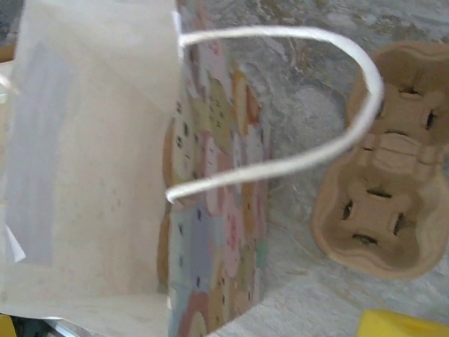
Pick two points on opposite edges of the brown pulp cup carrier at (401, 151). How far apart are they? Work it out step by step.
True size ≈ 21.5 cm
Edge pixels: (366, 272), (434, 42)
Size in the image = √((434 − 366)² + (272 − 42)²) = 240 px
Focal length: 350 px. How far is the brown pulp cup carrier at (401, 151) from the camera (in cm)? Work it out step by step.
Distance from the camera = focal length × true size / size in the image = 350 × 21.5 / 240 = 31.4 cm
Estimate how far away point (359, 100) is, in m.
0.322
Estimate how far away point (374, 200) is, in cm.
33.3
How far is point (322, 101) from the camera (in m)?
0.413
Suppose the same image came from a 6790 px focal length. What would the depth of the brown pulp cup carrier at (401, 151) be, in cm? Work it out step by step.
Distance from the camera = focal length × true size / size in the image = 6790 × 21.5 / 240 = 608.3 cm
